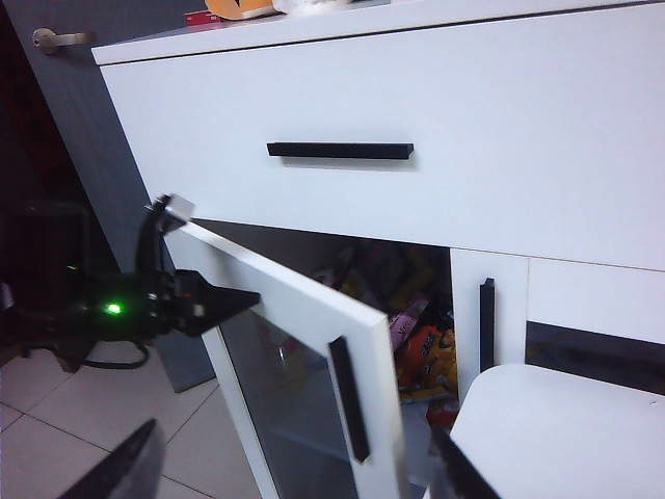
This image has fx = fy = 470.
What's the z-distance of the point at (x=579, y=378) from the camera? approx. 42.6 centimeters
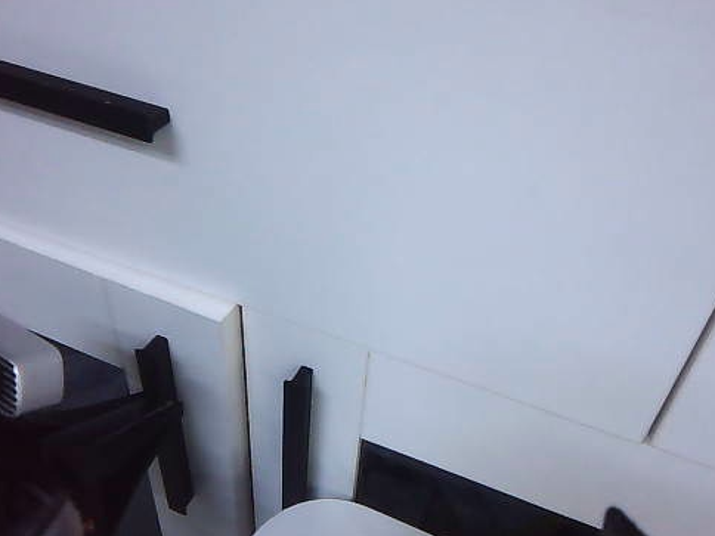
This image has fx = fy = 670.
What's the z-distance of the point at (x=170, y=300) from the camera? approx. 35.1 centimeters
